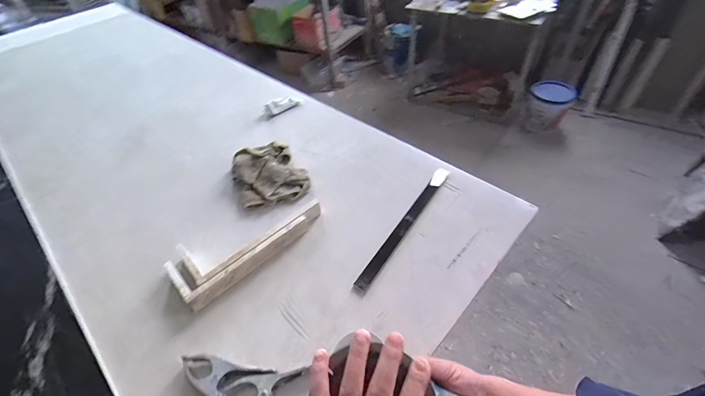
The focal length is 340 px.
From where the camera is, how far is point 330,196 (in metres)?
0.873

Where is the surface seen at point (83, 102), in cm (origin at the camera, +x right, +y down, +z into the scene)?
(-102.6, -36.4, 128.1)

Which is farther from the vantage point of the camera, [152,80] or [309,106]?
[152,80]

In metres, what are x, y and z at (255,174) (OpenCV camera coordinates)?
(-0.256, -0.063, 0.881)

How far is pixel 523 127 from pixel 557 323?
158.6 centimetres

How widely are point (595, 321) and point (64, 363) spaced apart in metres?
1.844

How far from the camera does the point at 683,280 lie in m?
1.549

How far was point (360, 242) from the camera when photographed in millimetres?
750

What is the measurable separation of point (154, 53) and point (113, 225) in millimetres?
1107

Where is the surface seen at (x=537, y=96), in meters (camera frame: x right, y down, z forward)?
(1.299, -0.717, 2.360)

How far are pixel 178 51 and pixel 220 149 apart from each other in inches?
32.12

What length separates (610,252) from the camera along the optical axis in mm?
1712

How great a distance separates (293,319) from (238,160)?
46.4 centimetres

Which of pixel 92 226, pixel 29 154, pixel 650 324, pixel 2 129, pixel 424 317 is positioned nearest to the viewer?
pixel 424 317

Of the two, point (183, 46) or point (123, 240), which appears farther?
point (183, 46)

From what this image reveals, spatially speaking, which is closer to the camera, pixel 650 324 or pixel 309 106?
pixel 309 106

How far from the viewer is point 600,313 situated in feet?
4.982

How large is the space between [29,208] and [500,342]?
1.699 metres

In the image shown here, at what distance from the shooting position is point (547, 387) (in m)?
1.340

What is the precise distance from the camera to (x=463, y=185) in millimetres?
869

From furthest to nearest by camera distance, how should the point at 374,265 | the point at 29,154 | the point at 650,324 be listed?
the point at 650,324 → the point at 29,154 → the point at 374,265

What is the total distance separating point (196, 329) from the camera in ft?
2.092

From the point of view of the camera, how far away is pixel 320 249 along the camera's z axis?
2.431 ft
